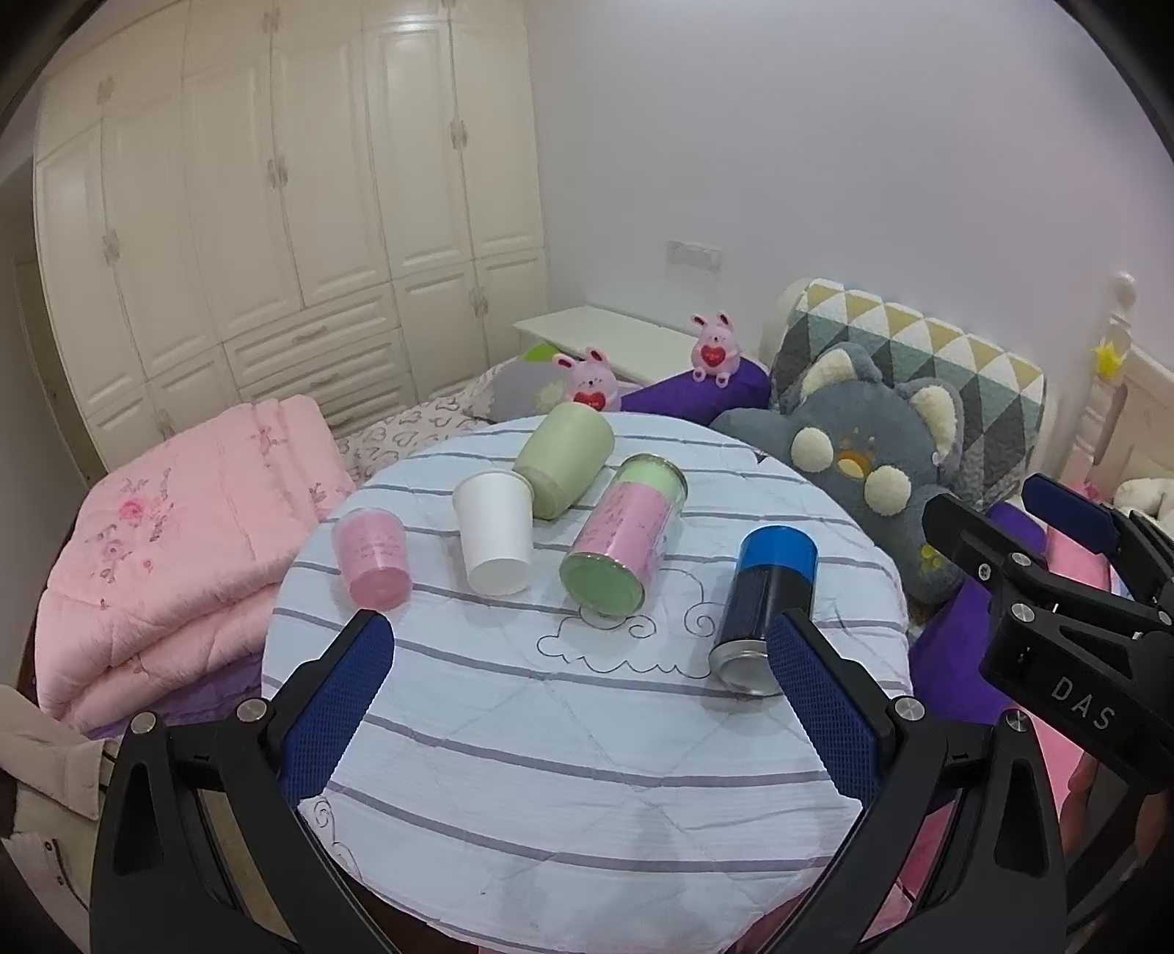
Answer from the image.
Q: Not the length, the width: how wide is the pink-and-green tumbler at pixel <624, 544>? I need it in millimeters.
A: approx. 59 mm
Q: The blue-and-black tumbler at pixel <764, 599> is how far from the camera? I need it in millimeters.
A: approx. 261 mm
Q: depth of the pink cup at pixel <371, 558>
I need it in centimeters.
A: approx. 32.9 cm
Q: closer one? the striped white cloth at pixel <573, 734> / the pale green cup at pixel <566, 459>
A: the striped white cloth
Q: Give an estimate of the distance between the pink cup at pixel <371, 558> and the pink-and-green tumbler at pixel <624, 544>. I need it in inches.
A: approx. 7.8 in
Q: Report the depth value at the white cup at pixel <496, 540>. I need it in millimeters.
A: approx. 340 mm
